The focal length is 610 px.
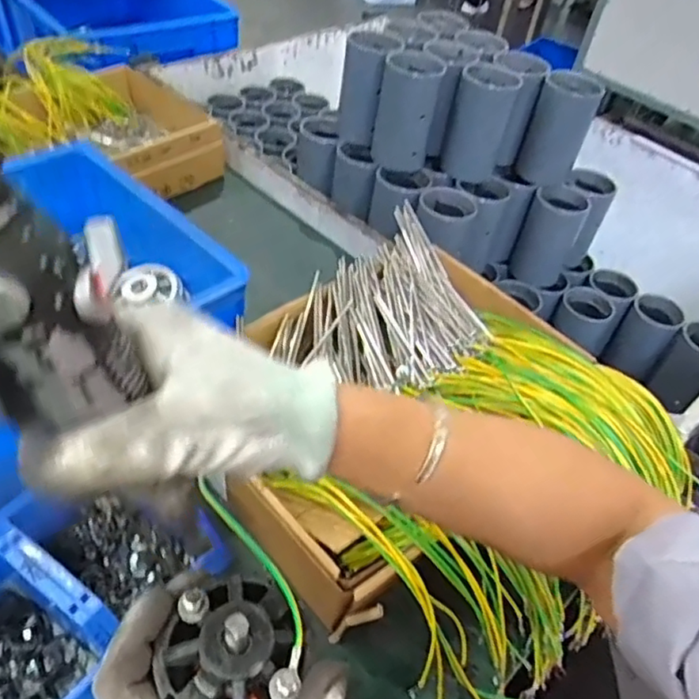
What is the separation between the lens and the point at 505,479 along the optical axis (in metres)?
0.305

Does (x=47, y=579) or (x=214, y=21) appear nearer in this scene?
(x=47, y=579)

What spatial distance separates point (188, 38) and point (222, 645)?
44.38 inches

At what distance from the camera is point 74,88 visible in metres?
0.900

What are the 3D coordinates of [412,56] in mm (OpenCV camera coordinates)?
(79, -363, 766)

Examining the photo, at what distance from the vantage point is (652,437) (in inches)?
22.74

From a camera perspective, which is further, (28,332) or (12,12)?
(12,12)

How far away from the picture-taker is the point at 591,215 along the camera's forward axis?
0.832m

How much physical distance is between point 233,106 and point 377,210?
478 millimetres

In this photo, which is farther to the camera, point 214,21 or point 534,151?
point 214,21

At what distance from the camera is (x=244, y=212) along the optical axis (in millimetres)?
875

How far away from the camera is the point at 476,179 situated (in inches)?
32.74

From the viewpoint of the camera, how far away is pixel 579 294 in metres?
0.874

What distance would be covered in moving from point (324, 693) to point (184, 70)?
111.1 cm

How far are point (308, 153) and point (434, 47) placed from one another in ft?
0.711

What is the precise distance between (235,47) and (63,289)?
1.137m

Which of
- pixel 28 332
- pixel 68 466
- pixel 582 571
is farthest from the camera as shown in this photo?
pixel 582 571

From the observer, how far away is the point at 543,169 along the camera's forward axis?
2.716 feet

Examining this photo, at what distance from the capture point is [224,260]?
58.2 centimetres

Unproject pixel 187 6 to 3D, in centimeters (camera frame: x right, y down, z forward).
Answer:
(-32.2, -67.9, 123.2)

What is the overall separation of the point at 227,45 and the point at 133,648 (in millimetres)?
1160

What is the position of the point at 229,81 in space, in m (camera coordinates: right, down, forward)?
(-0.225, -0.501, 1.159)

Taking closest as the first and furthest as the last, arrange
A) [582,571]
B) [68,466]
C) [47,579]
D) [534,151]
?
1. [68,466]
2. [582,571]
3. [47,579]
4. [534,151]
